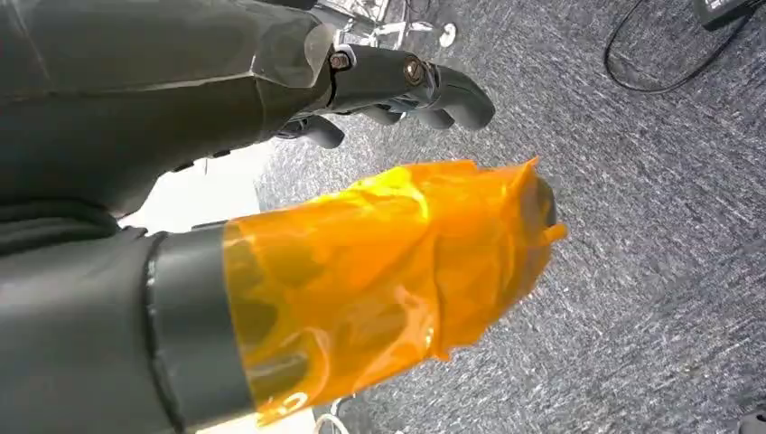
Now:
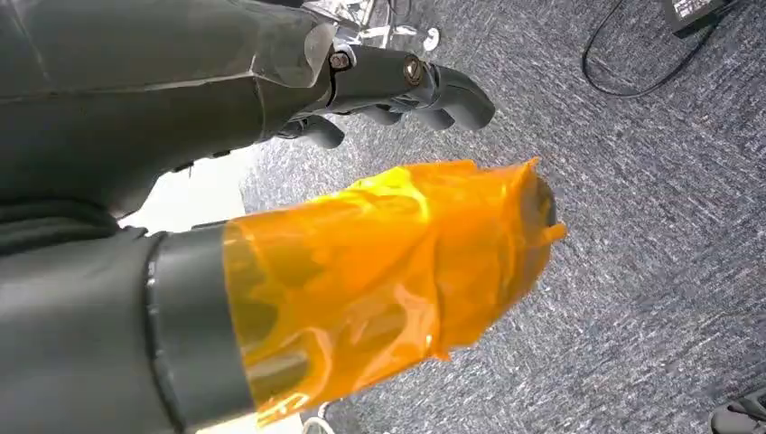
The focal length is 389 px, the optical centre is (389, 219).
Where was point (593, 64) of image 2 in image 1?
[615, 59]
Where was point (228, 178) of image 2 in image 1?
[242, 175]
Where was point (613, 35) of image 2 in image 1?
[638, 29]
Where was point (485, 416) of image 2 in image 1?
[500, 417]
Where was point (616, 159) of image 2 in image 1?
[639, 157]
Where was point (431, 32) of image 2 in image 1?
[447, 27]
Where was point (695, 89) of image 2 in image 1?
[726, 85]
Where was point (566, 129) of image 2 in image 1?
[587, 126]
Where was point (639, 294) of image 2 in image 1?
[663, 296]
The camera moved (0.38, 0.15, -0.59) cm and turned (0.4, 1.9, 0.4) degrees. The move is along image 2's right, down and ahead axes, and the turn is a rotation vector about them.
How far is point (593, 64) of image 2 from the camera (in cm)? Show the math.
In image 1: (615, 59)
Lens distortion: small
With the camera's turn undone = (615, 59) rotated by (-0.4, -1.9, -0.4) degrees = (596, 64)
Disparity in x = 596 - 593 = 3 px, too small to triangulate
Depth: about 56.3 cm
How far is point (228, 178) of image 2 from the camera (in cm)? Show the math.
In image 1: (242, 175)
Lens distortion: small
With the camera's turn undone = (242, 175) rotated by (-0.4, -1.9, -0.4) degrees = (227, 178)
Disparity in x = 227 - 228 = -1 px, too small to triangulate
Depth: about 179.3 cm
